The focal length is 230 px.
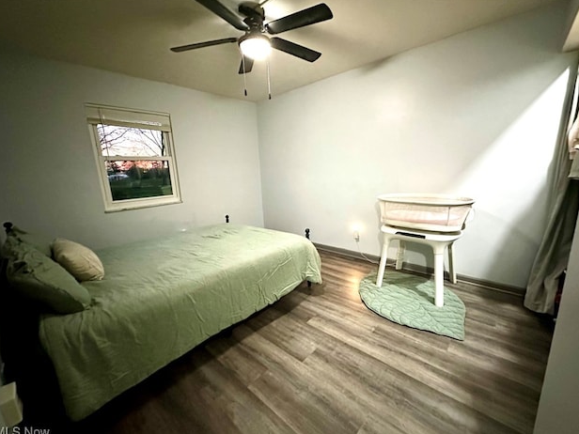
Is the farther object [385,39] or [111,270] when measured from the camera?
[385,39]

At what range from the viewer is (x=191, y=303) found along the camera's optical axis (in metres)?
1.50

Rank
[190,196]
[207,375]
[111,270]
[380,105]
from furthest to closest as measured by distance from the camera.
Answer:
[190,196] → [380,105] → [111,270] → [207,375]

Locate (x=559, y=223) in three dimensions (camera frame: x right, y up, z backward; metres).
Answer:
(2.16, -0.05, -1.81)

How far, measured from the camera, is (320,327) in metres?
1.93

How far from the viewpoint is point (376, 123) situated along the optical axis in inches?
113

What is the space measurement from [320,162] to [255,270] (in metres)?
2.19

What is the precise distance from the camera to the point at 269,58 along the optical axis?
2.54 meters

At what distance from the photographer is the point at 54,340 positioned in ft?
3.47

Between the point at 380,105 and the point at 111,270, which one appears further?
the point at 380,105

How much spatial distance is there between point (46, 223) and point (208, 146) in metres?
2.10

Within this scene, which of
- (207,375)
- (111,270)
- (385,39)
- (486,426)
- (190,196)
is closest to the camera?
(486,426)

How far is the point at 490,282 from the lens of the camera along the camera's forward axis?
2347 mm

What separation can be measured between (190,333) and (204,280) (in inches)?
13.4

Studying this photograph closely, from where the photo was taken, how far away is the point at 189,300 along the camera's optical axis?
149cm

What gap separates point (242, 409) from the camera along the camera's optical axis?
128 cm

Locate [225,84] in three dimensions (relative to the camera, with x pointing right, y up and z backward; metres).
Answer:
(-0.89, 1.84, -3.23)

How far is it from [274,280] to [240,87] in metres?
2.84

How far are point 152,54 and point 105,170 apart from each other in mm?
1427

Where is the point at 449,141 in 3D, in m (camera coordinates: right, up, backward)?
(1.69, 0.79, -2.41)

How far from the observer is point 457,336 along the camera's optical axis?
171 centimetres

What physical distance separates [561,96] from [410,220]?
4.97ft

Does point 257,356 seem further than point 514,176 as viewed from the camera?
No
